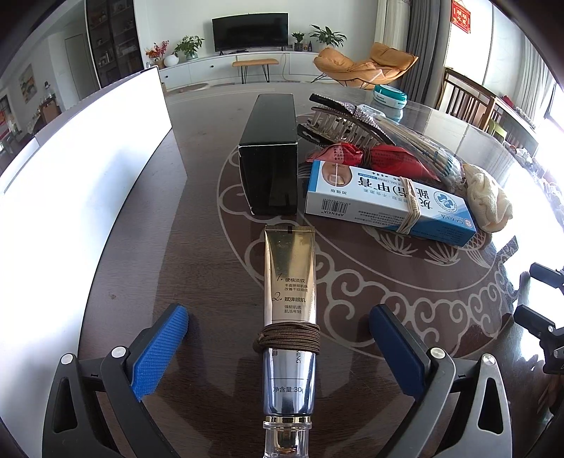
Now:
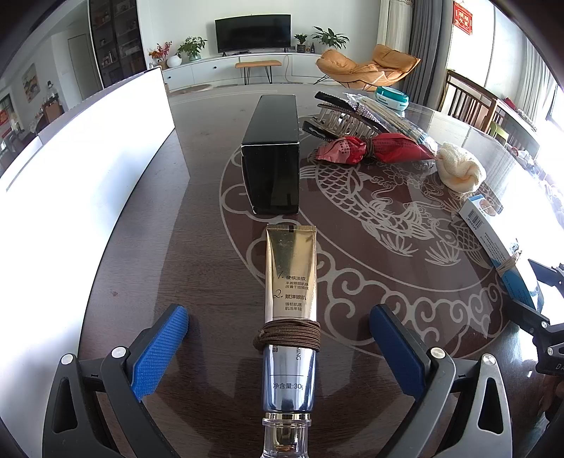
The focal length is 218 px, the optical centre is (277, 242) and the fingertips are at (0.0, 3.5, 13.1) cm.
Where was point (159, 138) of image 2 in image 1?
[156, 138]
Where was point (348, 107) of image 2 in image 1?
[344, 110]
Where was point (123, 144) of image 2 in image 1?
[119, 143]
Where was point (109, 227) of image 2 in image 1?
[106, 229]
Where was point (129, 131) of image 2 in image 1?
[123, 132]
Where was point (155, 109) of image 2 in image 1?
[152, 109]
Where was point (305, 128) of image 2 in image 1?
[298, 132]
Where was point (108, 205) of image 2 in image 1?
[105, 207]
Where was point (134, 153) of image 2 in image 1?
[130, 153]
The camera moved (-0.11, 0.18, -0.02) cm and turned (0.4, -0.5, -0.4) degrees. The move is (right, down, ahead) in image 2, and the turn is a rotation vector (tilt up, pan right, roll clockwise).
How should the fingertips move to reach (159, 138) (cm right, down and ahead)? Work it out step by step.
In image 1: (156, 138)
Lens distortion: too large to triangulate
Estimated depth ~ 22.2 cm
Right of the camera ~ -14.8 cm
Down from the camera ~ -13.1 cm
Offset = (right, down, depth) - fingertips = (-14.8, -13.1, 22.2) - (0.0, 3.5, 13.1) = (-14.8, -16.6, 9.1) cm
Between the fingers? no
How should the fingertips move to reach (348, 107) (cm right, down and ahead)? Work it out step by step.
In image 1: (344, 110)
Lens distortion: too large to triangulate
Estimated depth ~ 16.9 cm
Right of the camera ~ 6.7 cm
Down from the camera ~ -12.8 cm
Offset = (right, down, depth) - fingertips = (6.7, -12.8, 16.9) - (0.0, 3.5, 13.1) = (6.7, -16.3, 3.8) cm
Between the fingers? no
